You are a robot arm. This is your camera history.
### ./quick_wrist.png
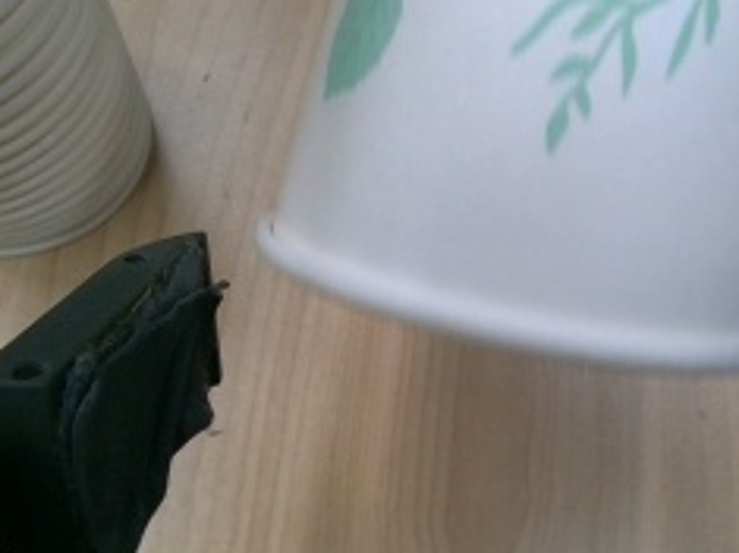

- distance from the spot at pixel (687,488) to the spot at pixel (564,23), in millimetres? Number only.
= 159
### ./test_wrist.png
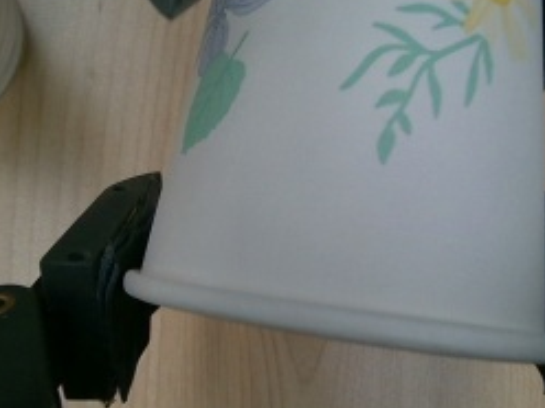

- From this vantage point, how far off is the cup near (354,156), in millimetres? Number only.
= 52
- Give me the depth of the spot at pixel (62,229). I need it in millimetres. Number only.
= 159
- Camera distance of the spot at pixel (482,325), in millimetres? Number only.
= 53
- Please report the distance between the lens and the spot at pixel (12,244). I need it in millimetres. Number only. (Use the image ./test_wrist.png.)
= 156
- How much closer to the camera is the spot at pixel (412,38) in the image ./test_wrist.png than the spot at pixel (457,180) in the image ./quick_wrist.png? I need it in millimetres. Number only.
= 22
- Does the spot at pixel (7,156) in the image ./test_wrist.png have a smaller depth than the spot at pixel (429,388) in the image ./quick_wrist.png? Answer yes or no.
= yes
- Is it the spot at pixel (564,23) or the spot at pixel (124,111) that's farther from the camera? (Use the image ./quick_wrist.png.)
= spot at pixel (124,111)
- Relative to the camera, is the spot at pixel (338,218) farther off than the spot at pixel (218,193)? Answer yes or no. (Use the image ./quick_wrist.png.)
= no
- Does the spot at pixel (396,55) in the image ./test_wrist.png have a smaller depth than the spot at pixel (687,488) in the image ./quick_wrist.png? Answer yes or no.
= yes
